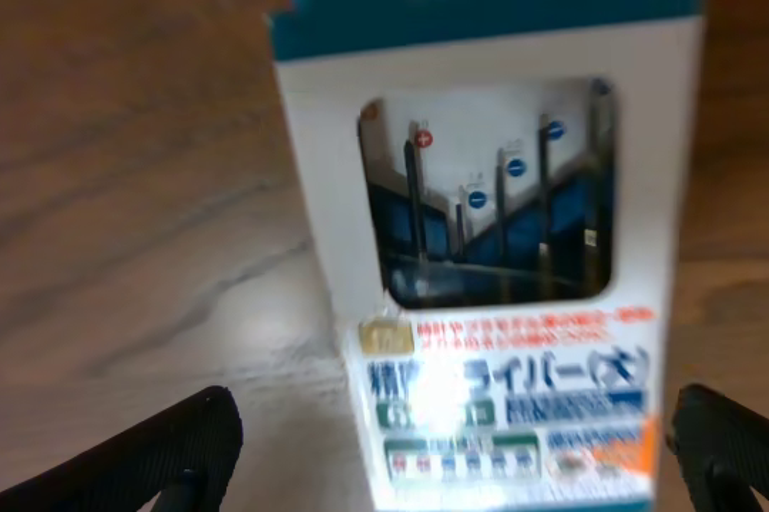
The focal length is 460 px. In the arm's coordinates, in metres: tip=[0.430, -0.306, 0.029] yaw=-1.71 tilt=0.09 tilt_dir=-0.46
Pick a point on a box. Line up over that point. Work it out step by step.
Box: pixel (490, 114)
Spot straight below the gripper: (445, 385)
Error right in the picture ≈ 0.011 m
Error up in the picture ≈ 0.060 m
Picture right, in the arm's axes = (cos(yaw), sin(yaw)) = (cos(-1.71), sin(-1.71)) = (-0.139, -0.990)
Picture up, in the arm's axes = (-sin(yaw), cos(yaw)) = (0.990, -0.139)
Move = error right · picture right + error up · picture up = 0.011 · (-0.139, -0.990) + 0.060 · (0.990, -0.139) = (0.058, -0.019) m
New position = tip + move = (0.430, -0.306) + (0.058, -0.019) = (0.488, -0.325) m
Length of the move = √(0.058² + (-0.019)²) = 0.061 m
Lined up before the move (within 0.02 m)? 0.061 ≥ 0.02, so no
